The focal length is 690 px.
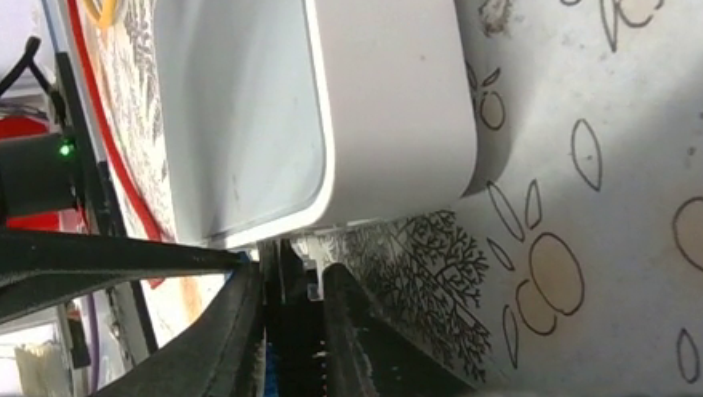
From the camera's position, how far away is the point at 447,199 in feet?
0.336

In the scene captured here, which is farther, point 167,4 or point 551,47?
point 167,4

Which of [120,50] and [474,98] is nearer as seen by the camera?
[474,98]

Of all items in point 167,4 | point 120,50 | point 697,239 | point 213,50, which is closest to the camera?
point 697,239

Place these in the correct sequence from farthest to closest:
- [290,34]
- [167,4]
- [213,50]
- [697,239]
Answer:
[167,4]
[213,50]
[290,34]
[697,239]

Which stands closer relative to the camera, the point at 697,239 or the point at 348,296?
the point at 697,239

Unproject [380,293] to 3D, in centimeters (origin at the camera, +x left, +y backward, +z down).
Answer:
(-0.6, -14.2, 1.9)

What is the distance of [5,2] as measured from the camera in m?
0.735

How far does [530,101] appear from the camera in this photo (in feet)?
0.310

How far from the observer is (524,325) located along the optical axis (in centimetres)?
10.4

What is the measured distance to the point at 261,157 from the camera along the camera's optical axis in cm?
11.3

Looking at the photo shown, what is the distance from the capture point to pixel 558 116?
91 millimetres

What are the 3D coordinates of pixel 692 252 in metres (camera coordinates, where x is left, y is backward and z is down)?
(-0.036, -0.077, 0.006)

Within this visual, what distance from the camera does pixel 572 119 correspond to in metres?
0.089

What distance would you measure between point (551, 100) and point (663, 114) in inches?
0.65

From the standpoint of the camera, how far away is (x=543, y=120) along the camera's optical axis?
93 mm

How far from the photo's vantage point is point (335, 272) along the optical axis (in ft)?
0.427

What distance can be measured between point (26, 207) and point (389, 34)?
48.3 cm

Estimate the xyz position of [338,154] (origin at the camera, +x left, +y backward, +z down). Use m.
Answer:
(0.002, -0.090, -0.006)

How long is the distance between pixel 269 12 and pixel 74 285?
0.081 metres

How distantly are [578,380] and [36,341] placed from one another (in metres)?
2.610

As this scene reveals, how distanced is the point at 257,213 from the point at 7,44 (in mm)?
786

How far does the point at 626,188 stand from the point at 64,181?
496 millimetres
